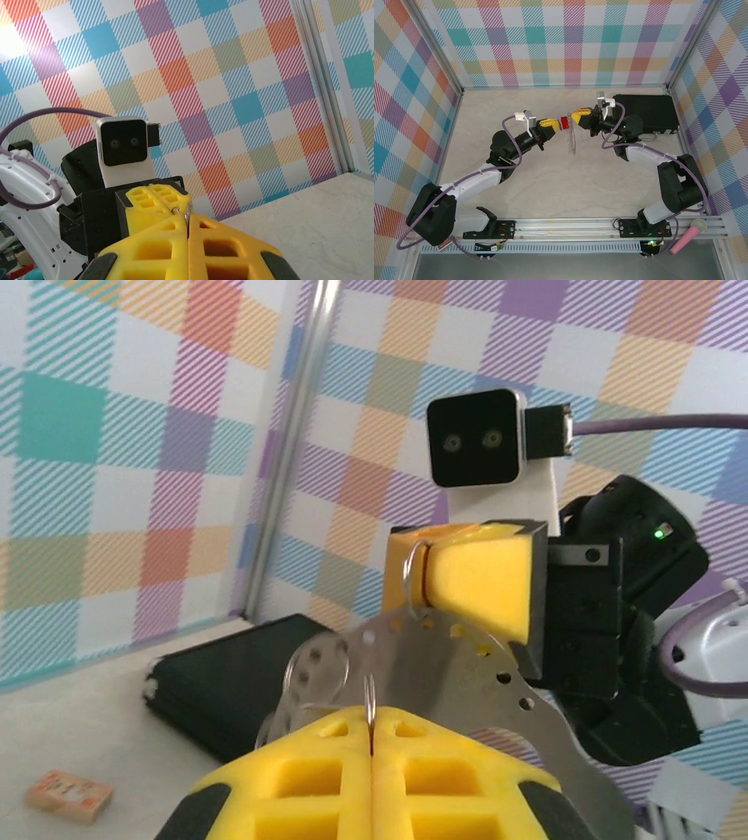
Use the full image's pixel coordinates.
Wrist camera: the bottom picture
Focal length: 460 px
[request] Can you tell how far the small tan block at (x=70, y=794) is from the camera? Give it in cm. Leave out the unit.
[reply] 39.1
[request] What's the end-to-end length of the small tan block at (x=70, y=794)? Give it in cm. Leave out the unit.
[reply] 6.3
